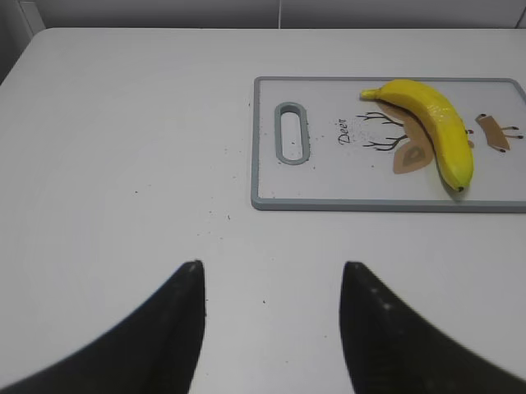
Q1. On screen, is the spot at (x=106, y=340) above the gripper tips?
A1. no

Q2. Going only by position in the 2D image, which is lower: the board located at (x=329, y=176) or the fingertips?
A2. the fingertips

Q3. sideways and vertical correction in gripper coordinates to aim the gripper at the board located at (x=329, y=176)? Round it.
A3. right by 0.07 metres, then down by 0.08 metres

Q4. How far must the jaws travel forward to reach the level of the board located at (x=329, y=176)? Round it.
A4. 0.32 metres

